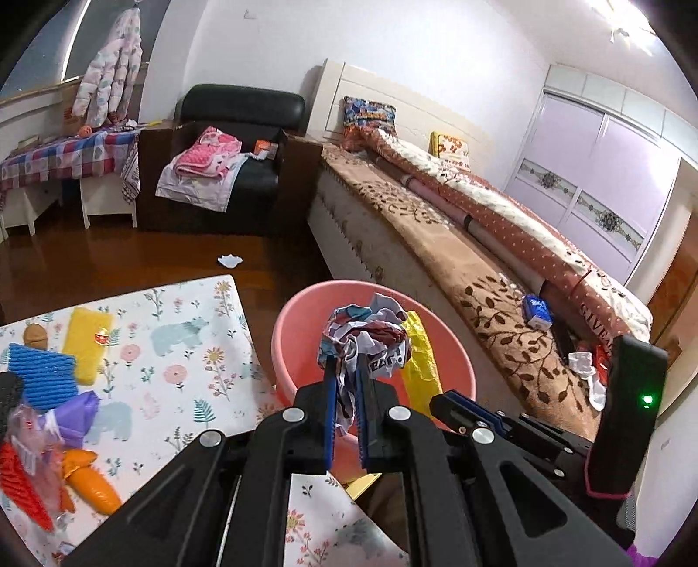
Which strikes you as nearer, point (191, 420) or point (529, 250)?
point (191, 420)

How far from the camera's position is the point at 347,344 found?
135 millimetres

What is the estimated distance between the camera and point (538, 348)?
1.285ft

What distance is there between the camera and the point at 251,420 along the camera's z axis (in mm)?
200

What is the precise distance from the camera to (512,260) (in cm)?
61.8

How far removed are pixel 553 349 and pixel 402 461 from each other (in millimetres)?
513

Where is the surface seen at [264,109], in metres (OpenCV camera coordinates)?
(-0.507, -1.155, 1.315)

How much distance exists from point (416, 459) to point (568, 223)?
290.5cm

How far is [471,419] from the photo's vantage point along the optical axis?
5.98 inches

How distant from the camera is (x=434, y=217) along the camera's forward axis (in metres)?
0.786

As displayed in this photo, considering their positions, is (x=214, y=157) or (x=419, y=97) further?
(x=419, y=97)

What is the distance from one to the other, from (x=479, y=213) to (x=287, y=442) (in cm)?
82.3

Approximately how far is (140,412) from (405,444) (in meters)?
0.224

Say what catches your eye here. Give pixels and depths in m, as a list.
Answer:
- pink bin [297,323]: 0.288 m
- bed [480,262]: 0.598 m
- floral-cloth table [183,349]: 0.229 m

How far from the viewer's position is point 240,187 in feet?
3.647

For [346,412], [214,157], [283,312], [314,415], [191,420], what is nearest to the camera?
[314,415]

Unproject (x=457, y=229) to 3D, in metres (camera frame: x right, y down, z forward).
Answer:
(0.343, -0.206, 0.766)

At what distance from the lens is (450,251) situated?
2.002 feet
